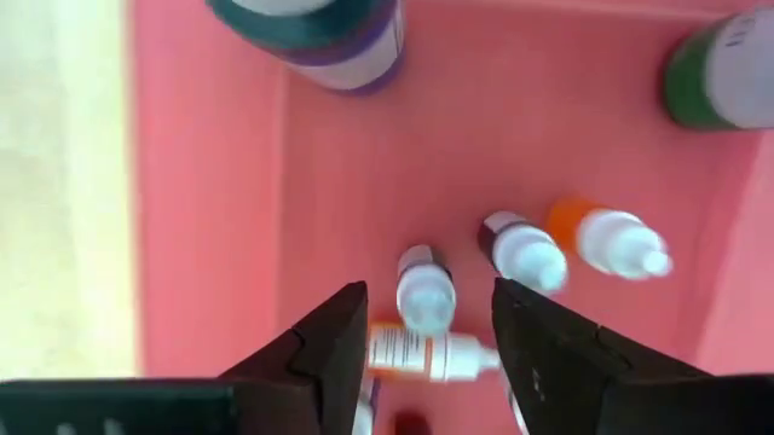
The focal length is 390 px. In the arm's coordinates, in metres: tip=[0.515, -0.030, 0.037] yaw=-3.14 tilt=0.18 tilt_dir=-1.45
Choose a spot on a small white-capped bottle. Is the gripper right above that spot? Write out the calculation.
Small white-capped bottle: at (426, 290)
Where the gripper would land: (424, 279)
Gap right in the picture ≈ 0.001 m
Gap up in the picture ≈ -0.003 m
Picture right, in the arm's axes = (cos(yaw), sin(yaw)) = (cos(-3.14), sin(-3.14)) = (-1.000, -0.002)
Picture up, in the arm's axes = (-sin(yaw), cos(yaw)) = (0.002, -1.000)
Move = gap right × picture right + gap up × picture up = 0.001 × (-1.000, -0.002) + (-0.003) × (0.002, -1.000) = (-0.001, 0.003) m
New position = tip + move = (0.515, -0.030) + (-0.001, 0.003) = (0.514, -0.027) m
Length of the move = √((-0.001)² + 0.003²) = 0.003 m
Lined up (within 0.02 m)? 0.003 < 0.02, so yes
